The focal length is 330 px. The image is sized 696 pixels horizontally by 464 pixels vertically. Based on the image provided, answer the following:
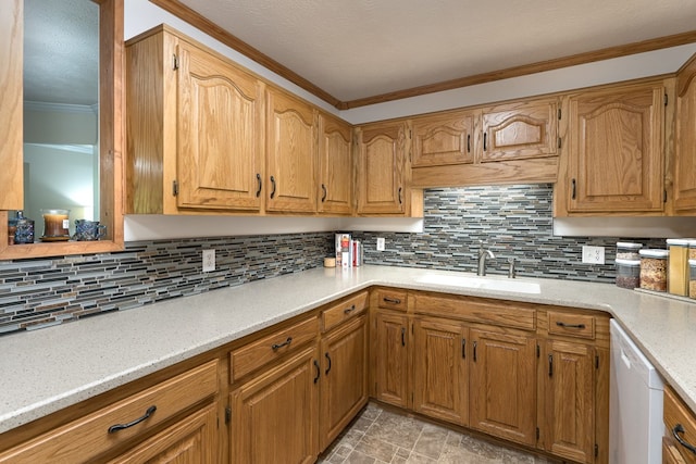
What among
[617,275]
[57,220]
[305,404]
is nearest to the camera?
[57,220]

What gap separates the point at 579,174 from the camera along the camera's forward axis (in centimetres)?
194

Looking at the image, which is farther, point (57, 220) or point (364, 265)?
point (364, 265)

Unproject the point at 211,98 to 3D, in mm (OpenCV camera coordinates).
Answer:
(-620, -608, 1508)

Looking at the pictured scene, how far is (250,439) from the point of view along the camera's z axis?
130 centimetres

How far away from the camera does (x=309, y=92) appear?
8.73 ft

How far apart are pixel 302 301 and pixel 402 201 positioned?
1236 mm

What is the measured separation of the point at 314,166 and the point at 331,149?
25 centimetres

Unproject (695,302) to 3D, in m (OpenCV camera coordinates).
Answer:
(1.67, 0.34, 1.59)

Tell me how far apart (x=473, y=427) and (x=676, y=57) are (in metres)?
2.47

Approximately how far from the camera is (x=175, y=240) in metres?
1.69

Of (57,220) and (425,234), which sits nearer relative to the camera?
(57,220)

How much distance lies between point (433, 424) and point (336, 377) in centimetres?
78

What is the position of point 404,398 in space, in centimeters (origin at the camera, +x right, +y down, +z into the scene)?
(37, 109, 217)

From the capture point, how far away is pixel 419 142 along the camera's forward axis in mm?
2422

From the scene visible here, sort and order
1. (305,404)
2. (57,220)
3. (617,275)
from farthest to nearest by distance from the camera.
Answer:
(617,275)
(305,404)
(57,220)

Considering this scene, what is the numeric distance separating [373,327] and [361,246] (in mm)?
843

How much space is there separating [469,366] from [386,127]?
5.75ft

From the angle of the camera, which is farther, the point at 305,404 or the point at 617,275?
the point at 617,275

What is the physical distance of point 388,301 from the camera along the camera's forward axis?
2.20 meters

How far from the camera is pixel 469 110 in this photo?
2221 mm

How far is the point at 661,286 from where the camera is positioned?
1765 mm

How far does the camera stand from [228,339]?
1177 millimetres
